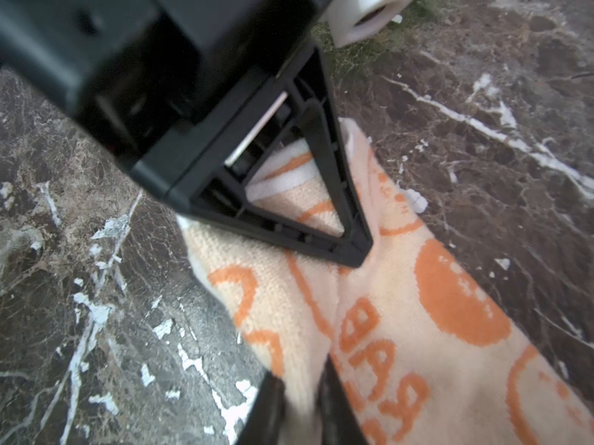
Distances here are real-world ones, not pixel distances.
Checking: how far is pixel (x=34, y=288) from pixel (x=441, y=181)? Roughly 278 millimetres
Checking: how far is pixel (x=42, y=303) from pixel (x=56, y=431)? Roughly 74 millimetres
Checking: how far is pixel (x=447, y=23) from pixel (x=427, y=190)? Roughly 137 millimetres
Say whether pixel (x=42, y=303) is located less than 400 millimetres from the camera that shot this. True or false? True
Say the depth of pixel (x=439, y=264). Roughly 128 millimetres
